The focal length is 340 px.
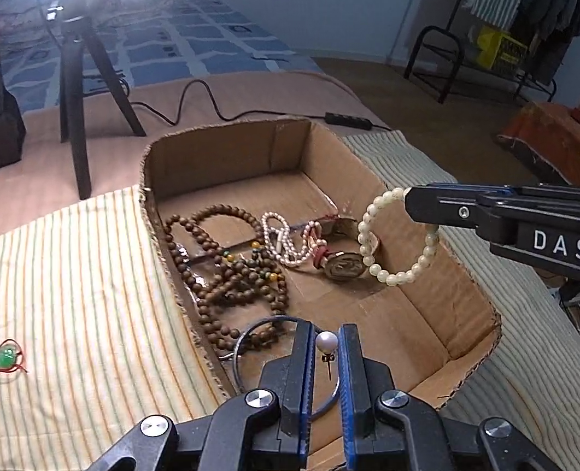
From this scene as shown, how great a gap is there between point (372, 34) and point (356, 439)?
2.090 meters

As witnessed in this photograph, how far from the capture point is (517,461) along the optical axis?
0.046 m

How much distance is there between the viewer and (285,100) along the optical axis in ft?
1.569

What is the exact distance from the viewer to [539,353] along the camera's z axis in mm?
237

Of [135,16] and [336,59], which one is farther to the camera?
[336,59]

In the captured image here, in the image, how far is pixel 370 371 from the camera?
0.293 feet

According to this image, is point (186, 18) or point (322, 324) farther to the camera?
point (186, 18)

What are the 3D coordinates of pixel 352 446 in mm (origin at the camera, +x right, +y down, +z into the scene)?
(13, 48, 64)

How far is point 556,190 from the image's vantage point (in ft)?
0.417

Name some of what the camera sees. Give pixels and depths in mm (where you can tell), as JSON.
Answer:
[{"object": "small pearl bracelet", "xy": [285, 243]}, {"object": "dark bangle", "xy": [262, 326]}, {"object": "pearl stud earring", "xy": [327, 341], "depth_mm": 142}, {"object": "cardboard box", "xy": [212, 148], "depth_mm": 285}]

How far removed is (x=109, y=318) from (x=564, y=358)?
1.338 feet

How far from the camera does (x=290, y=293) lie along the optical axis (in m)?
0.245

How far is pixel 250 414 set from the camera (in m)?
0.071

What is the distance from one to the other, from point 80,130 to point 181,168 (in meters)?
0.119

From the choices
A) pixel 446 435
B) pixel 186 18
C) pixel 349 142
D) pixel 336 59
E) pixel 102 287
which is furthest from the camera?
pixel 336 59

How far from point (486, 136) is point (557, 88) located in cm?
157.6

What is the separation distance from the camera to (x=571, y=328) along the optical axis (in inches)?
10.58

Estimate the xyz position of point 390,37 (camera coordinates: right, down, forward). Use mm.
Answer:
(578, -1218, 1733)
